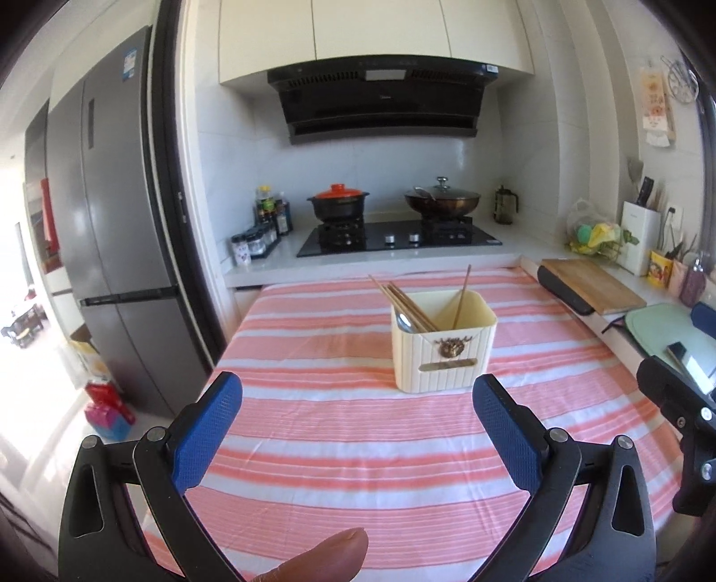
<question>Give me the range from the camera to the spot at (x=477, y=424).
a. 358 millimeters
b. 769 millimeters</question>
<answer>a</answer>
<question>is the spot at (x=251, y=473) behind the spot at (x=303, y=352) depth-wise
a. Yes
b. No</question>
<answer>b</answer>
<question>Is the distance from the camera to the spot at (x=206, y=209) greater than the distance to the spot at (x=277, y=176)?
a. No
b. Yes</question>
<answer>a</answer>
<question>Okay, how far behind the spot at (x=334, y=500) does the spot at (x=235, y=267) sit?
a. 972 millimeters
b. 1489 millimeters
c. 635 millimeters</question>
<answer>c</answer>
